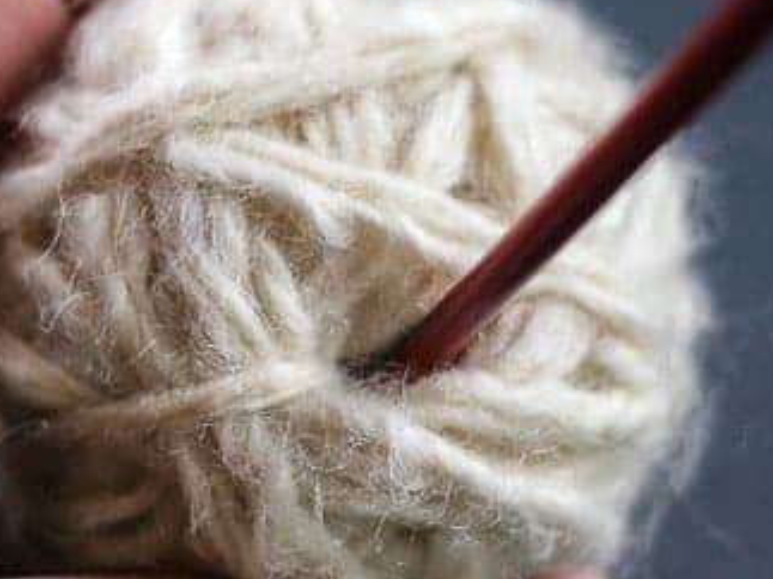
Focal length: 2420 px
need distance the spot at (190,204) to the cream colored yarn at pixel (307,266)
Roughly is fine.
12 mm.
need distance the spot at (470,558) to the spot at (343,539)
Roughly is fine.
13 mm.
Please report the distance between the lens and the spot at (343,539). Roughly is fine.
212 mm.
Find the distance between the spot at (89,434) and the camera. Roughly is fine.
216 mm.
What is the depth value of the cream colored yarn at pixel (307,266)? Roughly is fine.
211 mm.
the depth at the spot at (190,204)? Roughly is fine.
212 mm.
